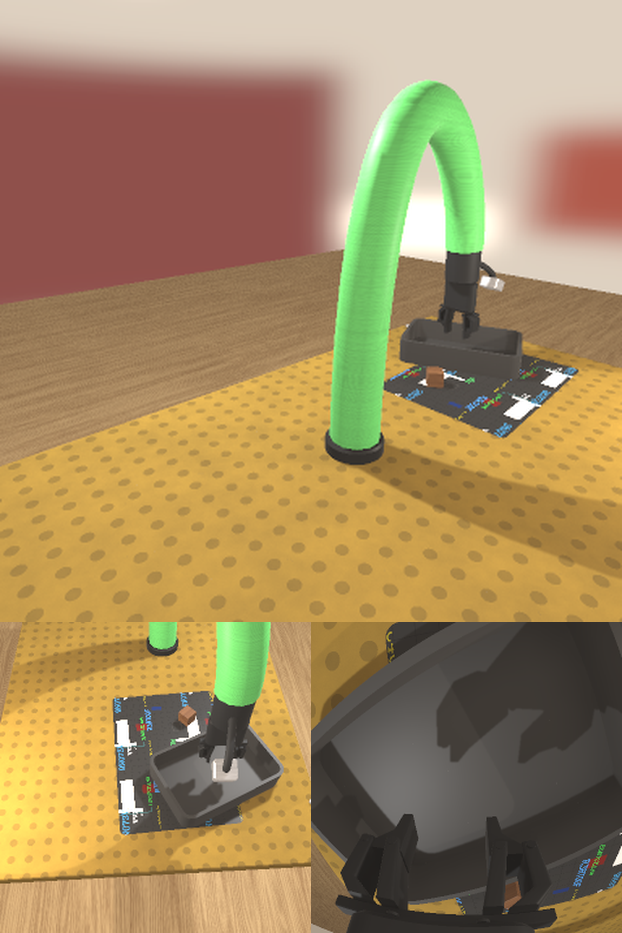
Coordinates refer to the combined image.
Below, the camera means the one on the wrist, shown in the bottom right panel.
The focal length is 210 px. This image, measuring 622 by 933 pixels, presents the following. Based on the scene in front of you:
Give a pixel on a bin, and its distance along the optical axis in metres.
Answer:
(487, 741), 0.148 metres

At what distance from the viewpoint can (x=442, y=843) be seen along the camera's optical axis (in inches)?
7.85

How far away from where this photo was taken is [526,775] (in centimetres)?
16.0

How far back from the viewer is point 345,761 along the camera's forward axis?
16.1 cm

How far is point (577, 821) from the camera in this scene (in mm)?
158

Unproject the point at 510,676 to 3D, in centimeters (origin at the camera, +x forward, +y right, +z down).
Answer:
(12.5, 2.9, -6.6)

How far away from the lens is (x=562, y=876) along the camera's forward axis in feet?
0.766

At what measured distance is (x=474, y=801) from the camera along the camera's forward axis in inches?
6.83

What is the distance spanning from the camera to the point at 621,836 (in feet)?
0.659

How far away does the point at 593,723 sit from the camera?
0.448 ft

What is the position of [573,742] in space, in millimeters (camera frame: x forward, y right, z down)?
(145, 81, -25)
